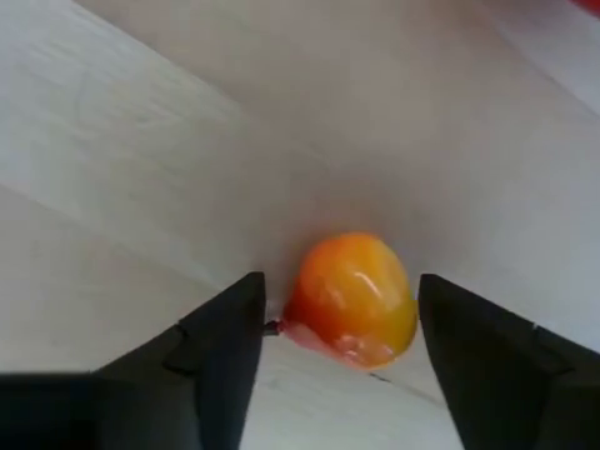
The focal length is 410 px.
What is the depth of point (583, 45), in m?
0.10
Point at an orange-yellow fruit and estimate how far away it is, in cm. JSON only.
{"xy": [353, 298], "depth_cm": 9.0}
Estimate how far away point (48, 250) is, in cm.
10.2
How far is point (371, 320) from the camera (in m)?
0.09
